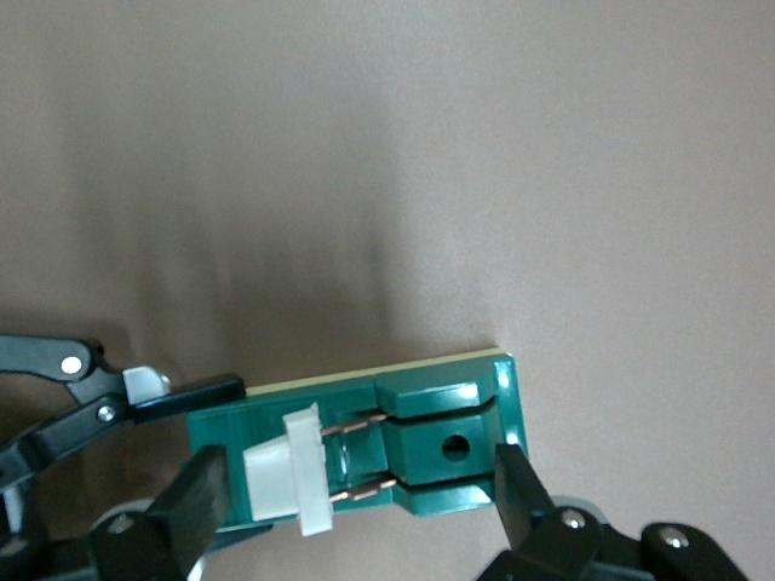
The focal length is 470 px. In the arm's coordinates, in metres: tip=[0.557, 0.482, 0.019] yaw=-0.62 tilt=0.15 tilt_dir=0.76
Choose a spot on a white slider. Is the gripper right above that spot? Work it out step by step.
White slider: pixel (291, 471)
Spot straight below the gripper: (359, 462)
Gap right in the picture ~ -0.020 m
Gap up in the picture ~ 0.003 m
Picture right, in the arm's axes = (cos(yaw), sin(yaw)) = (cos(-0.62), sin(-0.62)) = (0.814, -0.581)
Picture up, in the arm's axes = (-sin(yaw), cos(yaw)) = (0.581, 0.814)
Move = gap right * picture right + gap up * picture up = -0.020 * (0.814, -0.581) + 0.003 * (0.581, 0.814) = (-0.015, 0.014) m
Target = tip + move = (0.557, 0.482) + (-0.015, 0.014) = (0.542, 0.496) m
Length of the move = sqrt((-0.015)**2 + 0.014**2) = 0.021 m
Lined up (within 0.02 m)? 0.021 >= 0.02, so no
